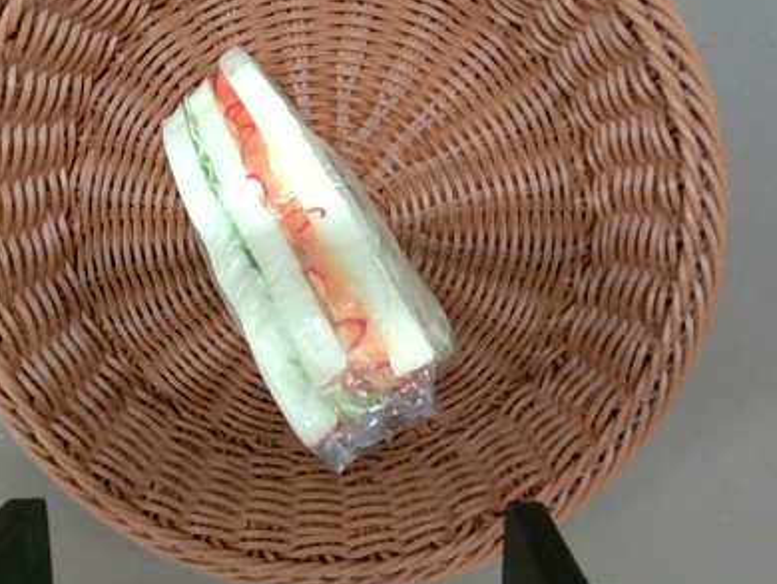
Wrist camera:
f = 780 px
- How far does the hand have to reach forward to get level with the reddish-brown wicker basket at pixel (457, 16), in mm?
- 165 millimetres
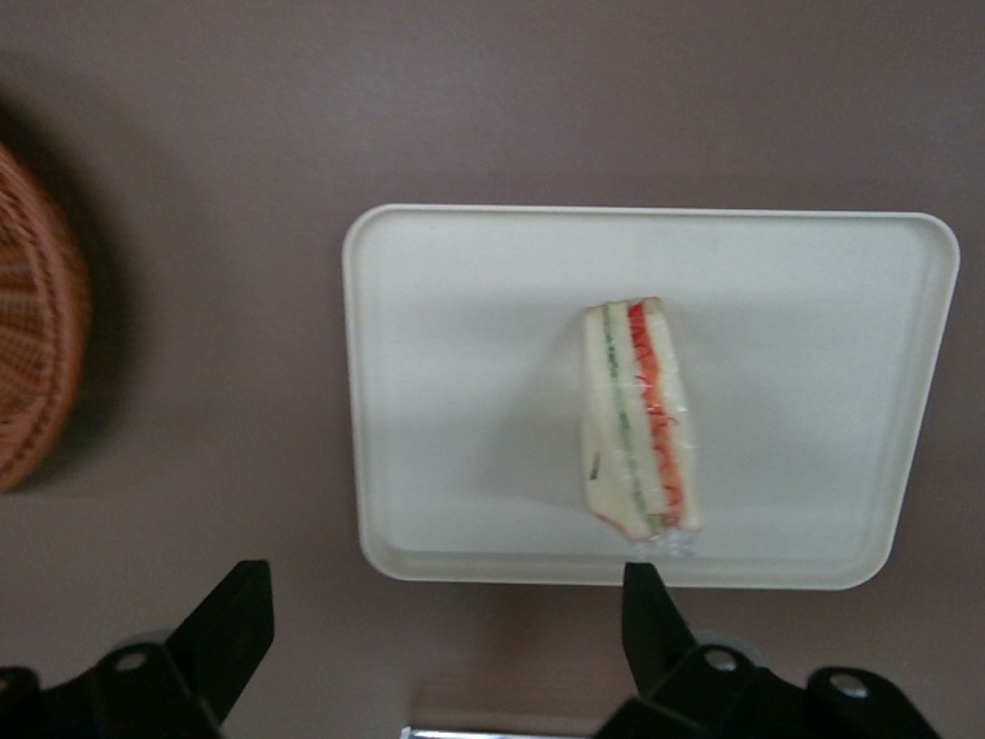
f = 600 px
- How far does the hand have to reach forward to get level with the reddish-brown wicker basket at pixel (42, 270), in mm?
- 182 millimetres
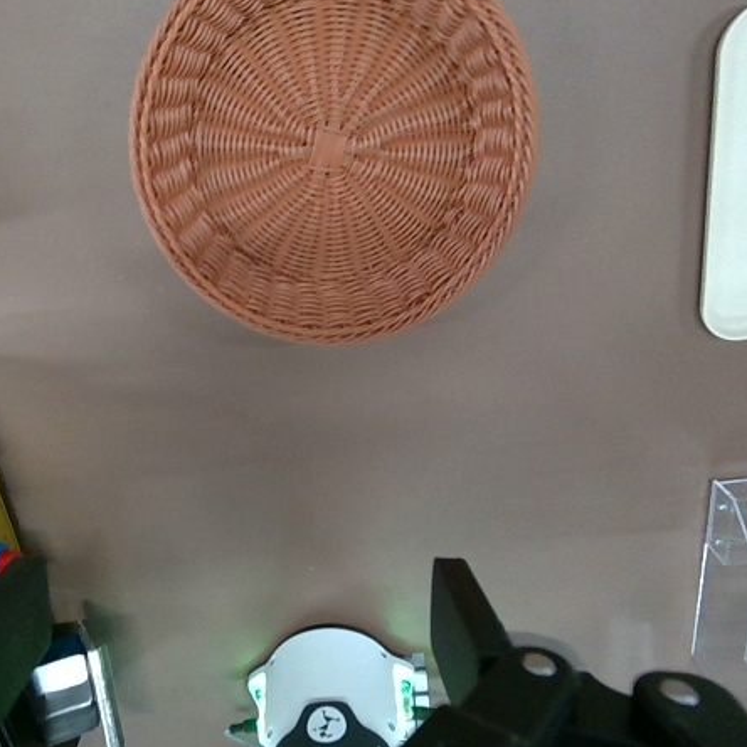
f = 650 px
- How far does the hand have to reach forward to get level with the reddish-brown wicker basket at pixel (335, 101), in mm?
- 366 millimetres
